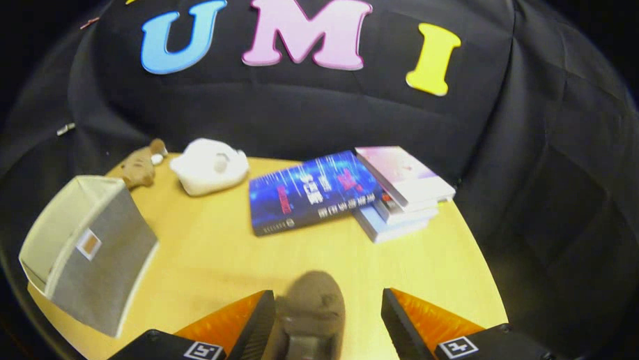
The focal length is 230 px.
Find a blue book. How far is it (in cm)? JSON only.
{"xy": [309, 192], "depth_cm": 45.9}
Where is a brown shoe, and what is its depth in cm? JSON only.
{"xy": [299, 308], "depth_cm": 24.6}
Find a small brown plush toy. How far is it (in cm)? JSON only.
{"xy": [139, 171], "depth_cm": 48.2}
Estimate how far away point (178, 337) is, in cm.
6.5
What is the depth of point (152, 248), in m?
0.338
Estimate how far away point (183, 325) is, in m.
0.249
